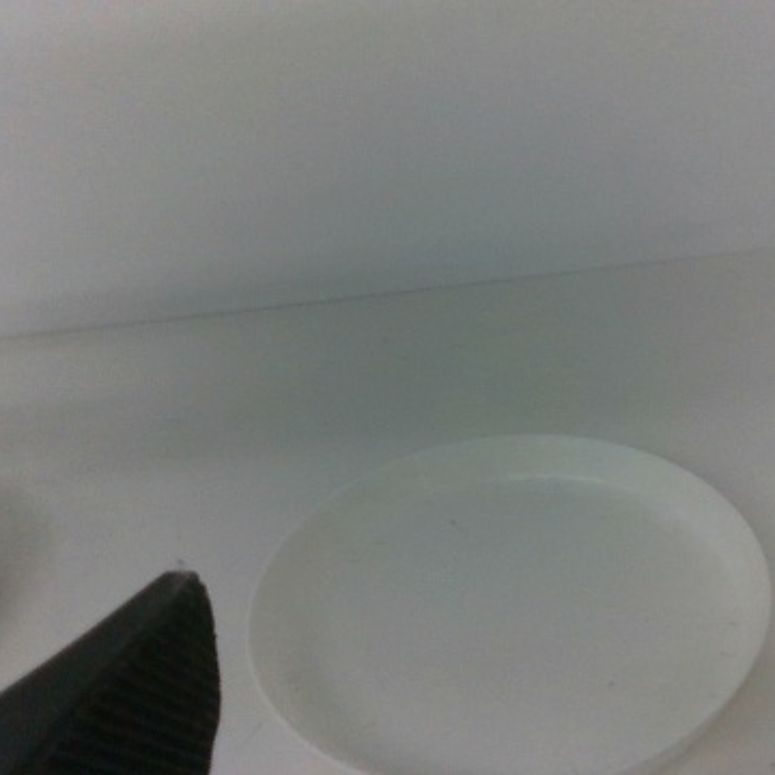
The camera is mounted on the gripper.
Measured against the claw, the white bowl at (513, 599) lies right.
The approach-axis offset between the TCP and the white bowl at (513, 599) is 8.5in.
